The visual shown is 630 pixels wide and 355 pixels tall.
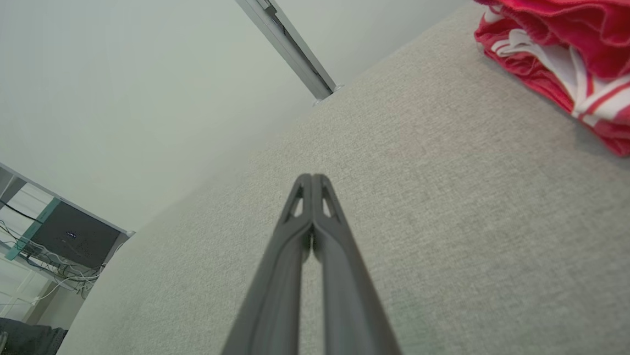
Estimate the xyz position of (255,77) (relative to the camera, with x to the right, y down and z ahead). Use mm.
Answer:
(-152, -256, 674)

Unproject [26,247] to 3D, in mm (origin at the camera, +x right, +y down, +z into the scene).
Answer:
(-1783, 435, 1584)

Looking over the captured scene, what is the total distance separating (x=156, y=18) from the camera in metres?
0.58

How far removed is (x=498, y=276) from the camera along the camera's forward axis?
13.7 cm

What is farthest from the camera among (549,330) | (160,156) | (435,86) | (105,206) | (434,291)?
(105,206)

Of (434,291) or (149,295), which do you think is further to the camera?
(149,295)

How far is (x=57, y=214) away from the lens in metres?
1.75

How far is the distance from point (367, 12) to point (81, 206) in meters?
1.22

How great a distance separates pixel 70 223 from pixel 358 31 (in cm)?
225.0

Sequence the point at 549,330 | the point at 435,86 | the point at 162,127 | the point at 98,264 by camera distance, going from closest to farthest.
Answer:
the point at 549,330, the point at 435,86, the point at 162,127, the point at 98,264

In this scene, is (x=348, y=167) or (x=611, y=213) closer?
(x=611, y=213)

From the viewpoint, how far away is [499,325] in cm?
12.6

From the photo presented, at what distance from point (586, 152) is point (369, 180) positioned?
136 millimetres

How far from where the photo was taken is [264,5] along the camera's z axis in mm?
571

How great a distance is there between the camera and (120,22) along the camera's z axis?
0.59m

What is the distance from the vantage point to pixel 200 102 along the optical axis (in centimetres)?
72.1

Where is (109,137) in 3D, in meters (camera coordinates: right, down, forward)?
(-0.628, -0.121, 0.802)

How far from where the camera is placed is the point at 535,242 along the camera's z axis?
134mm

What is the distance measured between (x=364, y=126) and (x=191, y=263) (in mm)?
264

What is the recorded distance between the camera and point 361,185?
0.23m

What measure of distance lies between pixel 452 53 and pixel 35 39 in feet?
3.01

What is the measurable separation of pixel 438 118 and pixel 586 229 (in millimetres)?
126
